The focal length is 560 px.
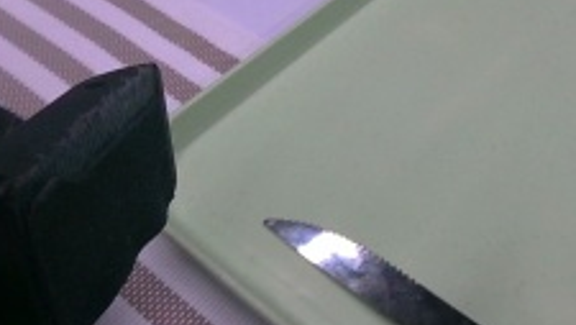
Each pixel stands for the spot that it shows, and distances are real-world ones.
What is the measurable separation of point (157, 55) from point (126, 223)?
0.182m

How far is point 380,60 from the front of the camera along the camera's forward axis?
23.9 centimetres

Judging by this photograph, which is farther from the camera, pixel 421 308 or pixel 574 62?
pixel 574 62

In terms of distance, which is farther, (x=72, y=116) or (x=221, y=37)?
(x=221, y=37)

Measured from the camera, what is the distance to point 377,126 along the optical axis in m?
0.217

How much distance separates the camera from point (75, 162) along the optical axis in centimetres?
7.1

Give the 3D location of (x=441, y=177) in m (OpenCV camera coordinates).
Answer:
(0.057, 0.006, 0.201)

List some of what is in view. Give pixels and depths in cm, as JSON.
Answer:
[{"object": "serrated blade", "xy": [408, 305], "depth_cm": 17.2}]

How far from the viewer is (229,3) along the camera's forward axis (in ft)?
0.899

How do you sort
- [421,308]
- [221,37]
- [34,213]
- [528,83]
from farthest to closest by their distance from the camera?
[221,37] → [528,83] → [421,308] → [34,213]

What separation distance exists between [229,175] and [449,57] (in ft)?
0.362

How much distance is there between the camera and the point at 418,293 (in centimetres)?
17.5

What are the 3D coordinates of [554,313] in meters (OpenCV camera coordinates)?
(0.084, 0.048, 0.167)

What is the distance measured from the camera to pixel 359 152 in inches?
8.26

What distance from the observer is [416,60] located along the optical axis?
0.239m

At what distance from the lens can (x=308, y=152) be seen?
0.693 ft

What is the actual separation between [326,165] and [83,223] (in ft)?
0.460
